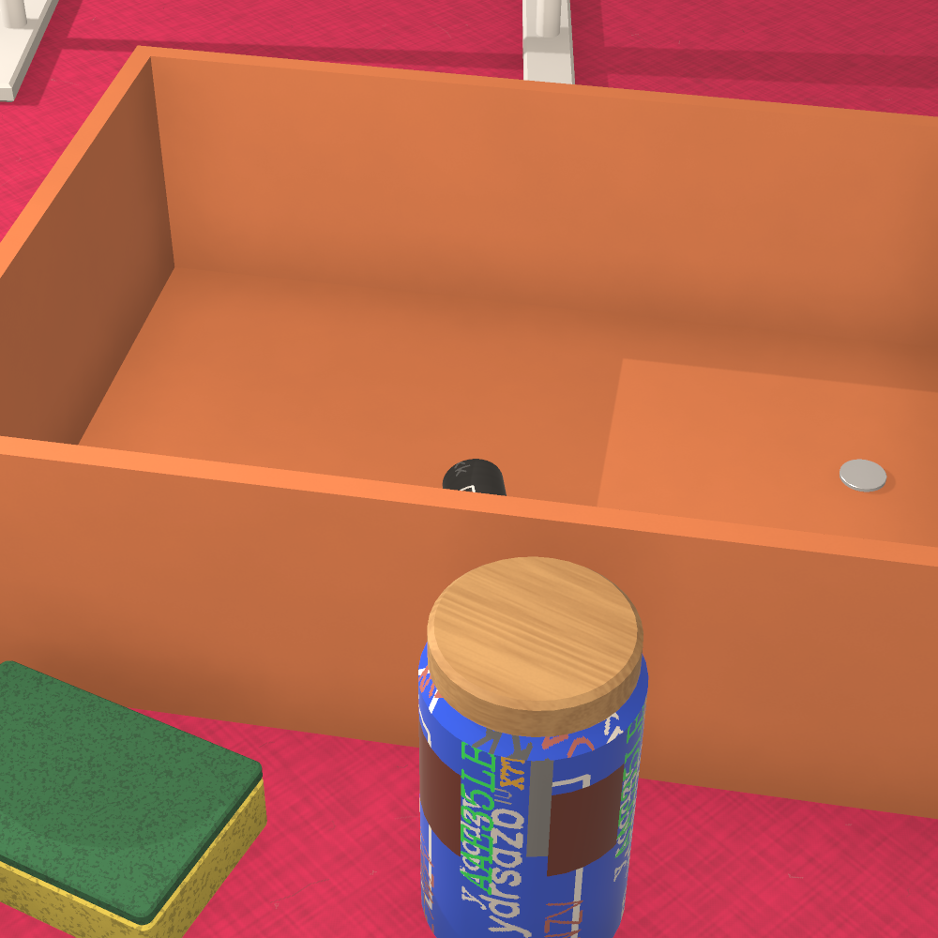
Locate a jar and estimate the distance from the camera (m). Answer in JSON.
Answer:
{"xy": [529, 751], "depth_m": 0.507}

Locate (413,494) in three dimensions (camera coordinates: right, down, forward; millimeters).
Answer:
(-18, 9, 586)

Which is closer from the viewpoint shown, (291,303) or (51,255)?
(51,255)

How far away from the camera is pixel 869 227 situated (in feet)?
2.69

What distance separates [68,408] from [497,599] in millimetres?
311

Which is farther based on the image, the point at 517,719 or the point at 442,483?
the point at 442,483

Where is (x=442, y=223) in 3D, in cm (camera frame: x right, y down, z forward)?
(-1.3, -11.9, 85.7)

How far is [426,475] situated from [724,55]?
44.5 cm

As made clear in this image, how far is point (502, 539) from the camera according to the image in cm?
58.6

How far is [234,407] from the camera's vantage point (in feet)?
2.66

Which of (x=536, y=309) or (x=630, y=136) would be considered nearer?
(x=630, y=136)

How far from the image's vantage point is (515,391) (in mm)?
823

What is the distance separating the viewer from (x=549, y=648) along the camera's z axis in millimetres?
514

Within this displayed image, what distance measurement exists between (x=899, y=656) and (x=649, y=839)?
0.367 feet

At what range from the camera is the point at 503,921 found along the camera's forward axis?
21.94 inches

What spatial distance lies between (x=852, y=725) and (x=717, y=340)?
28.6cm

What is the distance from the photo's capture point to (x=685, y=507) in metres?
0.76

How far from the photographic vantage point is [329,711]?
2.149ft
